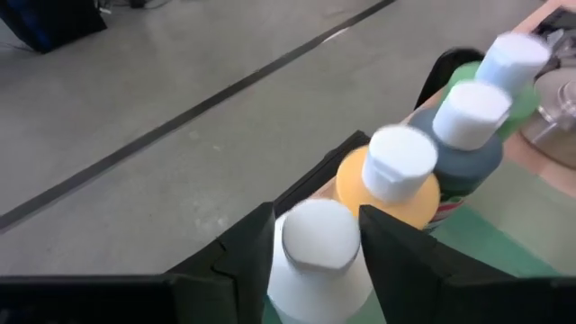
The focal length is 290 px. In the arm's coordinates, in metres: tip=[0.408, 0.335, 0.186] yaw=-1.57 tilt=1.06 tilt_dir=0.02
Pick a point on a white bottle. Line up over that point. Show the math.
White bottle: pixel (320, 256)
Spot straight below the gripper: (317, 215)
Gap right in the image ≈ 0.000 m
Gap up in the image ≈ -0.018 m
Image right, in the arm's axes = (cos(yaw), sin(yaw)) = (cos(-1.57), sin(-1.57)) = (0.001, -1.000)
Image up, in the arm's axes = (-sin(yaw), cos(yaw)) = (1.000, 0.001)
Move = gap right · image right + gap up · image up = 0.000 · (0.001, -1.000) + (-0.018) · (1.000, 0.001) = (-0.018, 0.000) m
Goal = tip + move = (0.408, 0.335) + (-0.018, 0.000) = (0.390, 0.335) m
Distance to move = √((-0.018)² + 0.000²) = 0.018 m
Lined up before the move (within 0.02 m)? 0.018 < 0.02, so yes
